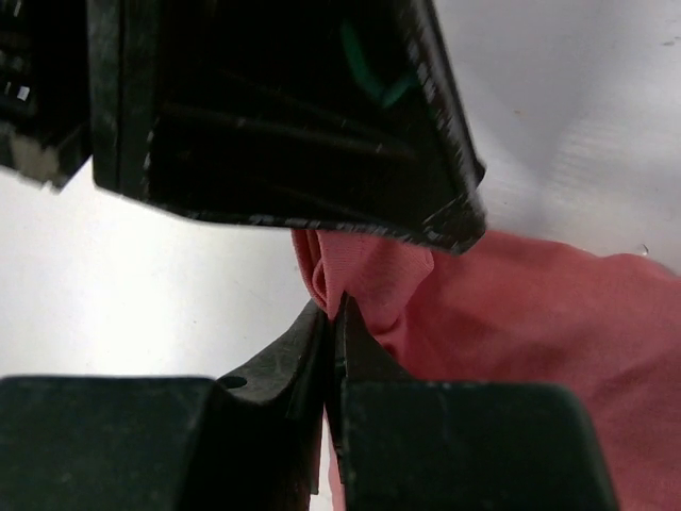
The image puts the surface at column 303, row 368 at a depth of 84 millimeters.
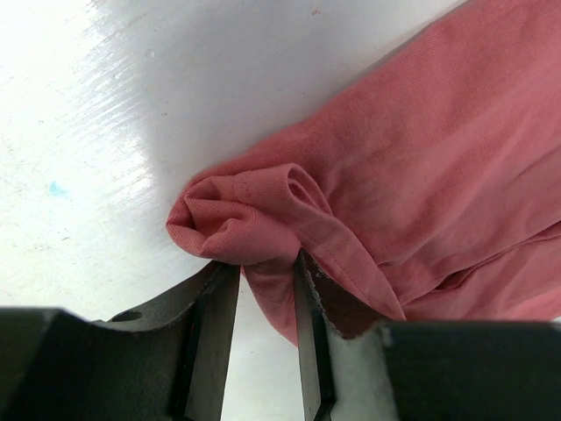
The image puts the surface at column 492, row 251 at a depth of 180 millimeters.
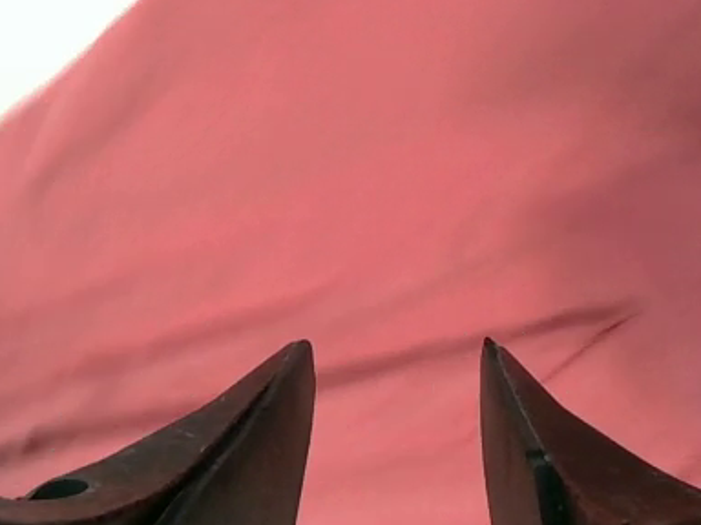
The image puts the surface at column 588, row 161 at a depth of 212 millimeters.
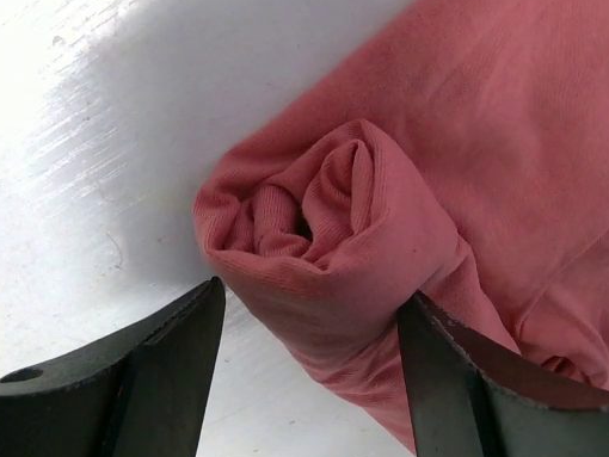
The image puts the surface at column 251, row 94 at a depth of 126 millimeters.
